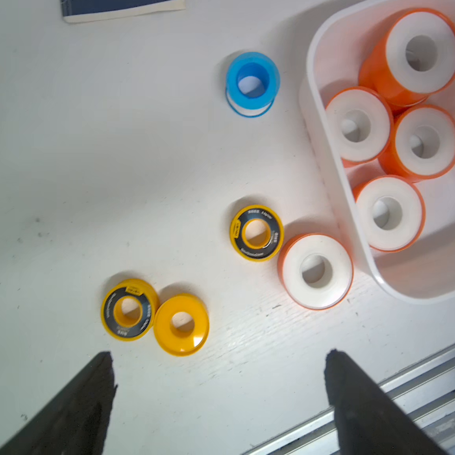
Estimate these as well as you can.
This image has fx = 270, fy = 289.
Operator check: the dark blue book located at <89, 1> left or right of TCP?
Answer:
left
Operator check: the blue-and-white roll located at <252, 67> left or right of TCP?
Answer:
right
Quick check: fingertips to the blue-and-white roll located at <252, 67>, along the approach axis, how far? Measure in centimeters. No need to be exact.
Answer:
24 centimeters
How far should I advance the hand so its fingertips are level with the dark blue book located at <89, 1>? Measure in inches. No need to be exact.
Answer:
11 inches
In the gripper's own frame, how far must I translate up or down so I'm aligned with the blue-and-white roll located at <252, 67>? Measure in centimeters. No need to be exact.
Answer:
up by 9 centimeters
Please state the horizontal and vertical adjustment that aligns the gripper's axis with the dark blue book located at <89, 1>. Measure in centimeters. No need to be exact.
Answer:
left by 14 centimeters; up by 15 centimeters
